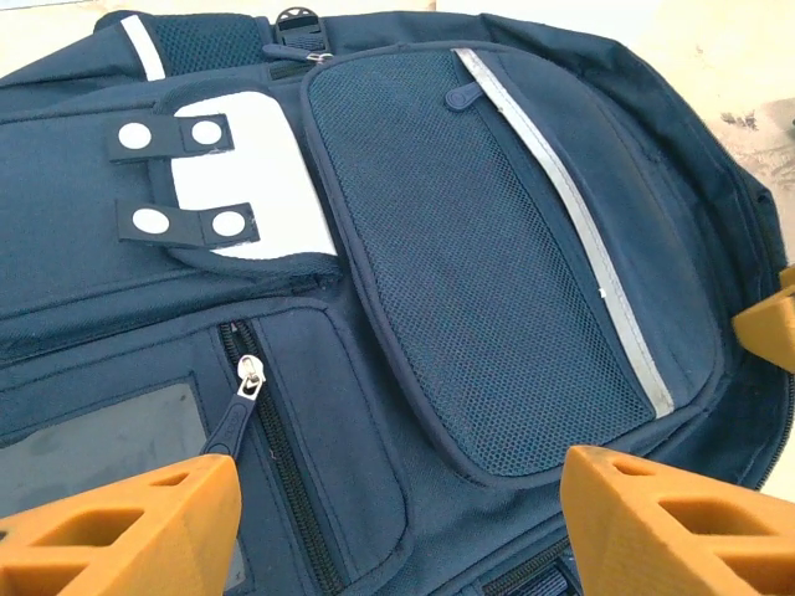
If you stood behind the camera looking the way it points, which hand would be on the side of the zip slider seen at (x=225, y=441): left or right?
left

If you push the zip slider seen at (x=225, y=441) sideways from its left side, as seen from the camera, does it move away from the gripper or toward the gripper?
toward the gripper

